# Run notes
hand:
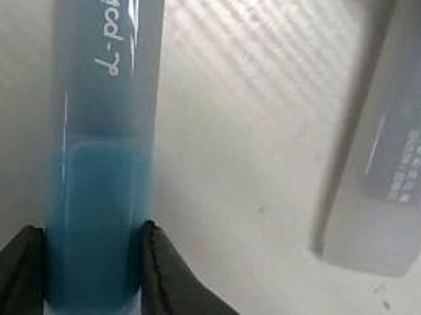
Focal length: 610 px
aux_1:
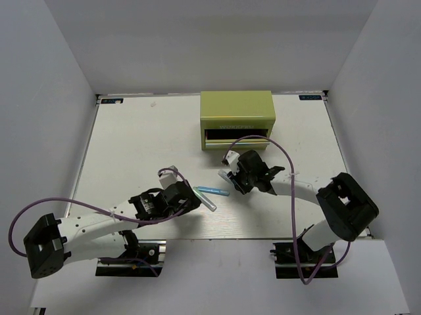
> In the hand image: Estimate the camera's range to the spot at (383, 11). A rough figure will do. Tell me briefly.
Close to 0.15 meters.
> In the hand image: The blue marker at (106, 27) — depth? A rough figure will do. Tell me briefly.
0.13 meters or so.
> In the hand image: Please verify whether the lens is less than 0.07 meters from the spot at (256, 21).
No.
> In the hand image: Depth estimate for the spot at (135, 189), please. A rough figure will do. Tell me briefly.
0.14 meters or so.
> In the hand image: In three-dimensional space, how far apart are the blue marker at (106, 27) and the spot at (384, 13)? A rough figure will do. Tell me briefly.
About 0.07 meters.
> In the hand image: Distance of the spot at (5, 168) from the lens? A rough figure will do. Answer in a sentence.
I'd estimate 0.14 meters.
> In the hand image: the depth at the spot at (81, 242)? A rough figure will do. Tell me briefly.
0.14 meters or so.
